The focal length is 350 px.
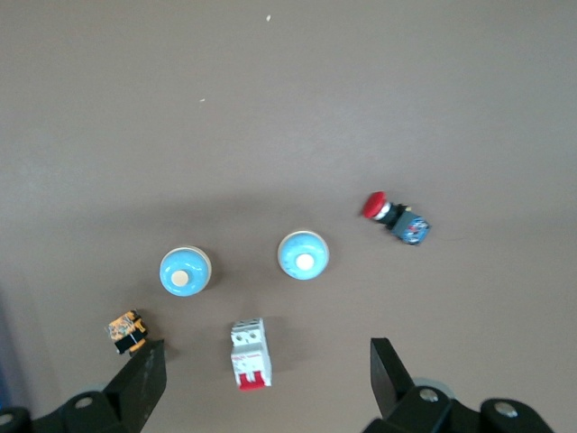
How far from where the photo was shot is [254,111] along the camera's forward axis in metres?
0.431

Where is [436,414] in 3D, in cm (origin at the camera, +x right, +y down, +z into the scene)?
(4.0, 5.4, 9.5)

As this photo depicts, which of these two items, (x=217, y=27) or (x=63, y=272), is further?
(x=63, y=272)

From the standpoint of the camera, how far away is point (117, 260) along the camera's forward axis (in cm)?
45.4

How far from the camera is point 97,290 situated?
0.458 metres

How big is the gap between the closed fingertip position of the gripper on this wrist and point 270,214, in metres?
0.292

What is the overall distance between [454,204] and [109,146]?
0.445 meters

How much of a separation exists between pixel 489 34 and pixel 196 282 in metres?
0.469

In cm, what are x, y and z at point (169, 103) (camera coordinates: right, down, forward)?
(-15.0, -14.1, 42.8)

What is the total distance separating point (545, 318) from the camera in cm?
47.0

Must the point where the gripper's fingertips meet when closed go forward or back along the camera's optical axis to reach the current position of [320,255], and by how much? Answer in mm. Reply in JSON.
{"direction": "forward", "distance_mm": 260}

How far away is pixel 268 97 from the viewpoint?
0.429 meters

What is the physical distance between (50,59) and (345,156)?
0.378 meters

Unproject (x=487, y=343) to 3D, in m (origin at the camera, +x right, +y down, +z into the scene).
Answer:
(0.269, 0.172, 0.474)

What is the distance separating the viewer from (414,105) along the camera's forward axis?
432mm

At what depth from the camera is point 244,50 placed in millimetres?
421

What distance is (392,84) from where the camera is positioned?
0.428 metres

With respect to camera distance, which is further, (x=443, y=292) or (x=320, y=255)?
(x=443, y=292)

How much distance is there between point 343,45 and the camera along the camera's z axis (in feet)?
1.382

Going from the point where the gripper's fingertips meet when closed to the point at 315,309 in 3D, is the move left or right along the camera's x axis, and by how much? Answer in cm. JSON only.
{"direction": "right", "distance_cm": 4.3}

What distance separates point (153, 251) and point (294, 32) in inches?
12.79

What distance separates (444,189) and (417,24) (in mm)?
205

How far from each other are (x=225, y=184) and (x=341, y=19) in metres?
0.245

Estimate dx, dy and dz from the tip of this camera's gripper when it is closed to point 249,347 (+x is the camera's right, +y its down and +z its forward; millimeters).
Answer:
(-39, 96, 254)
